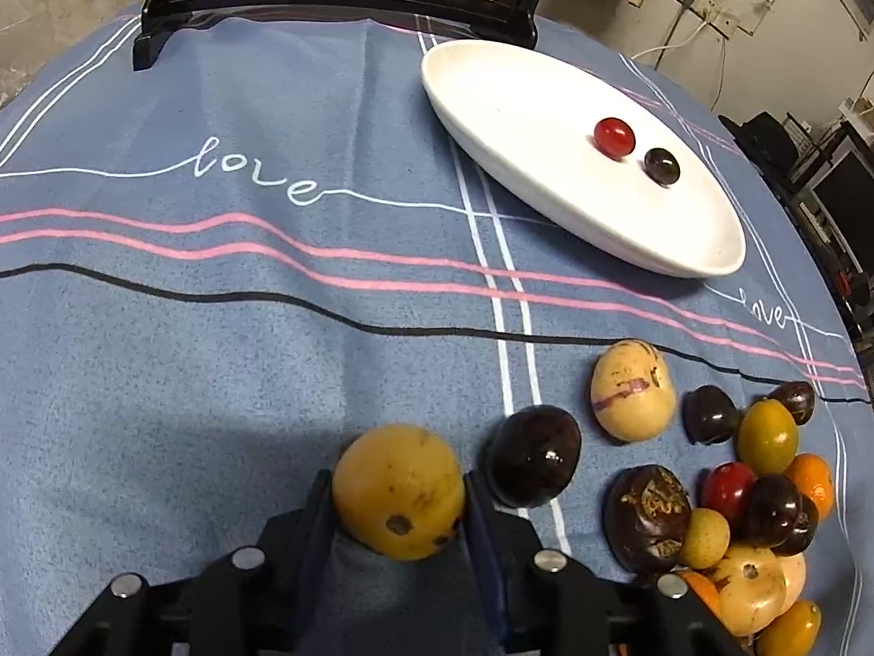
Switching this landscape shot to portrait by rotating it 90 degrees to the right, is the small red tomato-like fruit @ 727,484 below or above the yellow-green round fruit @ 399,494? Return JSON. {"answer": "below"}
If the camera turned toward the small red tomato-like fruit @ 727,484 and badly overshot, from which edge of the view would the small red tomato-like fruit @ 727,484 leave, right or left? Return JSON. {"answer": "left"}
